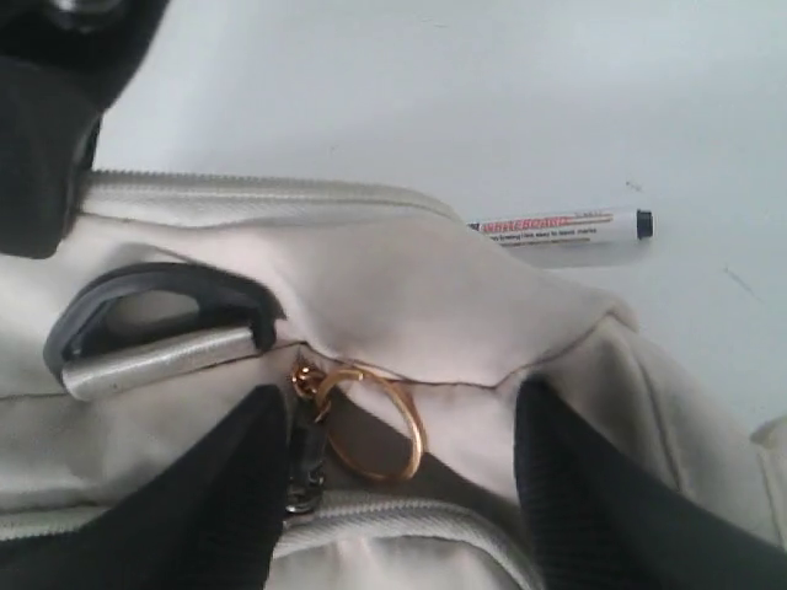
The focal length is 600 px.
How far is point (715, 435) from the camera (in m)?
0.113
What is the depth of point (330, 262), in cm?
12.5
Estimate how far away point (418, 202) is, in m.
0.128
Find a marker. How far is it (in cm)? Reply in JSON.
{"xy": [594, 226], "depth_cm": 28.2}
